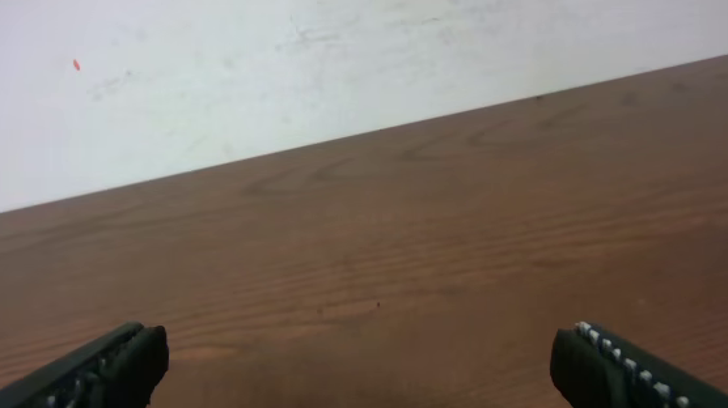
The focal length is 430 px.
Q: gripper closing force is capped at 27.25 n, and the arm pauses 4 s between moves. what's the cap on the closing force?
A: the closing force is capped at 27.25 n.
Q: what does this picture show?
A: a gripper's two black fingers are held over an empty-looking brown wooden surface, with a scuffed white surface behind it.
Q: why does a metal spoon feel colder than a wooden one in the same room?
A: metal conducts heat away from your hand faster than wood does.
Q: How far does the white wall at (x=331, y=41) lie from the point of view of this shot? No need to be exact. Answer in a sentence.
A: I'd estimate 56 cm.
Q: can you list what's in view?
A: a brown wooden surface, a white wall-like surface with a small red mark, and two black gripper fingers.
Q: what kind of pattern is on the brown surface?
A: wood grain
